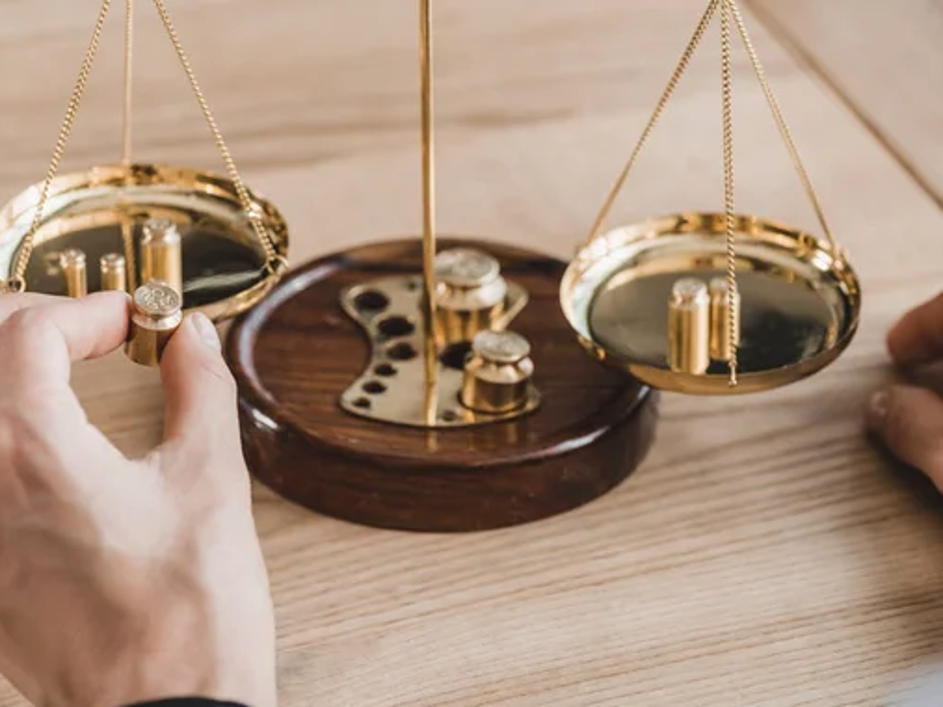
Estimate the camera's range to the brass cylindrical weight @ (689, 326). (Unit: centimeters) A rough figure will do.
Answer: It's roughly 74 centimeters from the lens.
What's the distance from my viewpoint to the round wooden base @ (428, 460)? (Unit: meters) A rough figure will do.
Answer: I'd say 0.72 meters.
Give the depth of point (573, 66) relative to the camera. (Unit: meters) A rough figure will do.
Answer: Estimated at 0.95 meters.
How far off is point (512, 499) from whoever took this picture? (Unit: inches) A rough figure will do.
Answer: I'd estimate 29 inches.
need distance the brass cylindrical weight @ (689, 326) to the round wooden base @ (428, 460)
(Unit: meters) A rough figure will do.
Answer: My estimate is 0.09 meters.
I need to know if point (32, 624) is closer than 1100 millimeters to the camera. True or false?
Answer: True.
